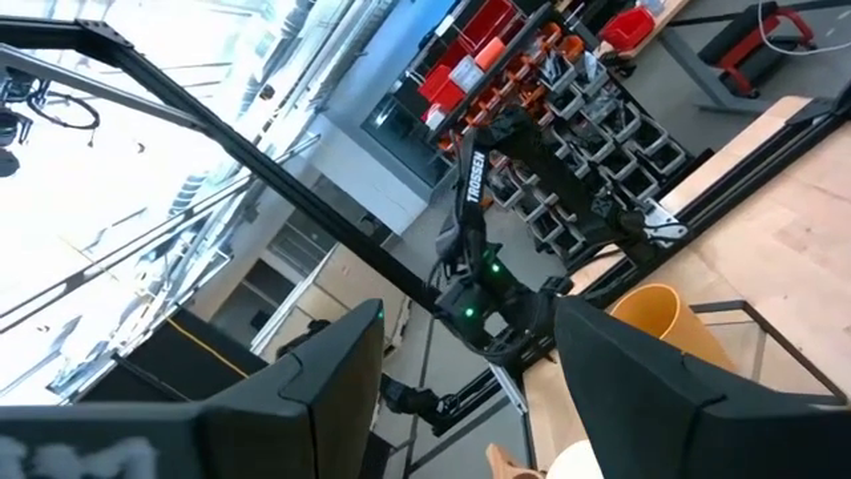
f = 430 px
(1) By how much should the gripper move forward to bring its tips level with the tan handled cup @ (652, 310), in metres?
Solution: ~0.289 metres
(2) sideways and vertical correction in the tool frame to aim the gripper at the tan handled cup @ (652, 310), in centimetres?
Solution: 21.8 centimetres right; 16.3 centimetres down
